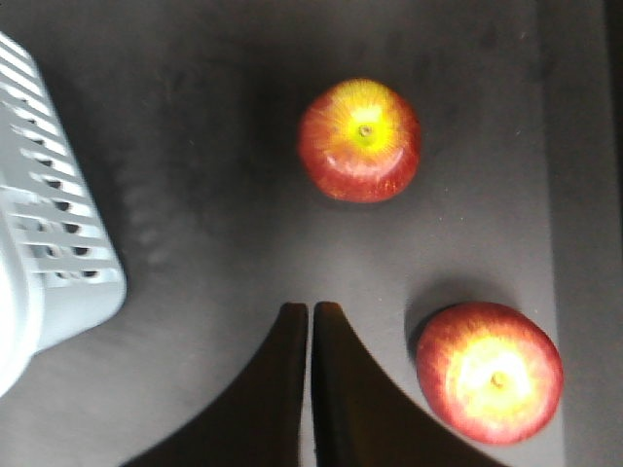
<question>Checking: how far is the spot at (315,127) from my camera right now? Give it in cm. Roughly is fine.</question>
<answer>Estimated at 28 cm.</answer>
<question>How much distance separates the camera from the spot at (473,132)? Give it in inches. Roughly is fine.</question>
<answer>Around 14 in.</answer>
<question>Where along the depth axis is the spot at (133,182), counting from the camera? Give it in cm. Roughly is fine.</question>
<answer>Its depth is about 37 cm.</answer>
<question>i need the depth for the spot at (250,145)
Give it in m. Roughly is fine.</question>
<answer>Around 0.36 m.</answer>
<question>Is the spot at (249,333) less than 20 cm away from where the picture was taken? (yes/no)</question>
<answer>No</answer>
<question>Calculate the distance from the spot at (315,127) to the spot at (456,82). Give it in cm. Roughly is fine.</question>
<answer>Approximately 13 cm.</answer>
